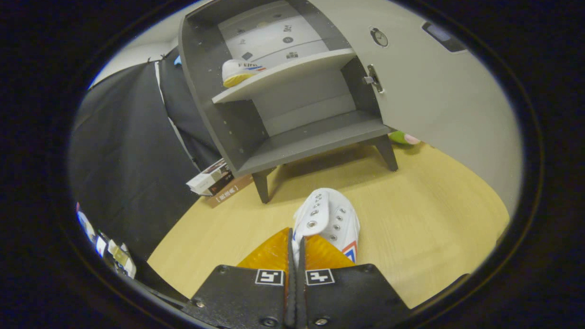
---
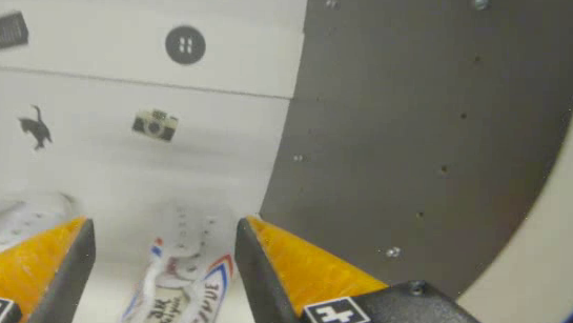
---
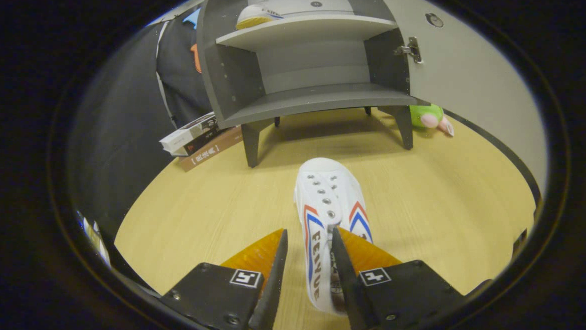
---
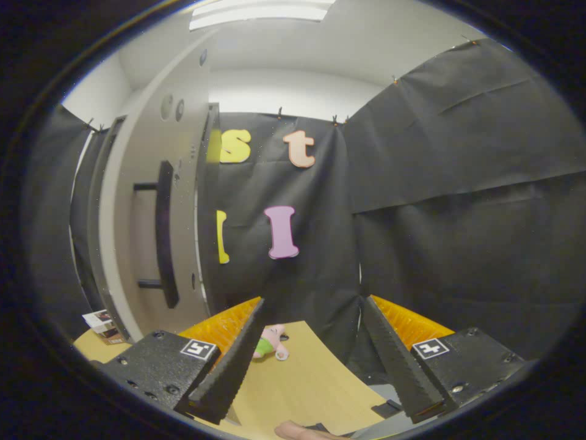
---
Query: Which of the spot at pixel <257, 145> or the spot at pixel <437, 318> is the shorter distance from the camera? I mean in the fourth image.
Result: The spot at pixel <437, 318>.
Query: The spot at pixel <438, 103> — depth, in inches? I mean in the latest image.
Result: 19.7 inches.
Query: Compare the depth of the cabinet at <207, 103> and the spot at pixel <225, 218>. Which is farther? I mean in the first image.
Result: The spot at pixel <225, 218>.
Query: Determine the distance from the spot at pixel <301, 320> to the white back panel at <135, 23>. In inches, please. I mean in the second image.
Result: 11.6 inches.
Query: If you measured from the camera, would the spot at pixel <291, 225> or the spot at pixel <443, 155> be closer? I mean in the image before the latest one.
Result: The spot at pixel <291, 225>.
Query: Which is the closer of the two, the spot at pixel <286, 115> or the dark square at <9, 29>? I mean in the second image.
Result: The dark square at <9, 29>.
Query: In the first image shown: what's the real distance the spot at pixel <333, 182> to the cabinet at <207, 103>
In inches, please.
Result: 13.7 inches.
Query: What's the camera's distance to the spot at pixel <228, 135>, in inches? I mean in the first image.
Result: 12.7 inches.
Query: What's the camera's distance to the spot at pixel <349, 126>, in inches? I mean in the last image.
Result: 46.8 inches.
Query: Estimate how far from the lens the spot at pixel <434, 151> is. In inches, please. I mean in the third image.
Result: 9.6 inches.
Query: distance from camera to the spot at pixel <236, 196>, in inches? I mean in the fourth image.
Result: 40.9 inches.
